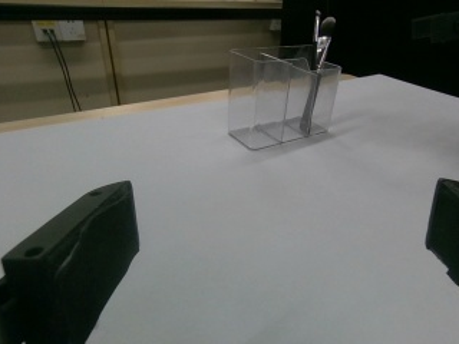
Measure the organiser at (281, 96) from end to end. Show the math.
Actual span ≈ 13.0 cm
Endpoints: (228, 99), (334, 95)
Apparent span = √((334 − 228)² + (99 − 95)²) = 106 px
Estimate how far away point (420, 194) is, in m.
0.30
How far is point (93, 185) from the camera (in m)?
0.28
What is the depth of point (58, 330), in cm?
6.0
